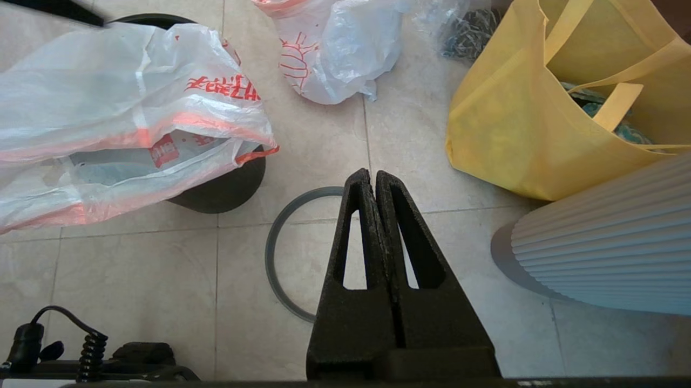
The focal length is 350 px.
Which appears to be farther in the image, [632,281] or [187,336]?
[187,336]

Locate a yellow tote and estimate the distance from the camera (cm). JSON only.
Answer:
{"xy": [517, 124], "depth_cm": 52.6}

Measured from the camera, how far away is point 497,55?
512mm

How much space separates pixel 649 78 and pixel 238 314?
70.9 cm

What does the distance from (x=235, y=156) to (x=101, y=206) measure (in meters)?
0.159

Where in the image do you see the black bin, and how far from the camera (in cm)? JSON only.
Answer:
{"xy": [227, 185], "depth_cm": 54.8}

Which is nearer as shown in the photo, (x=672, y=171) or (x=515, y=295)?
(x=672, y=171)

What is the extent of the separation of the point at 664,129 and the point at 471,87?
279 mm

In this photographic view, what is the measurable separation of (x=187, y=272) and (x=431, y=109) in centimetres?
57.4

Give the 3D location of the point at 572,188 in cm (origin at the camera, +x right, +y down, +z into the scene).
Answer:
(32.5, -1.2, 49.6)

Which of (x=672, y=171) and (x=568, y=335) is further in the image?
(x=568, y=335)

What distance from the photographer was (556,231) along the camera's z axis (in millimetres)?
452

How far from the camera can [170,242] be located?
2.147 feet

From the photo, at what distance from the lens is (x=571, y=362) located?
607 millimetres

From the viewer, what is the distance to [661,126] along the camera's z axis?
1.630ft

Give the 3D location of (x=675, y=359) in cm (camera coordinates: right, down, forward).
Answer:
(58.6, 29.1, 61.5)

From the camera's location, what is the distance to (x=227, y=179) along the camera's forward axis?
532mm

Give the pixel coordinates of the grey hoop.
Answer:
(275, 254)

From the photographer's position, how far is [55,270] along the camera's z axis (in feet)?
2.098

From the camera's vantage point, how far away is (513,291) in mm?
633

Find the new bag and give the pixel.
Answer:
(108, 124)
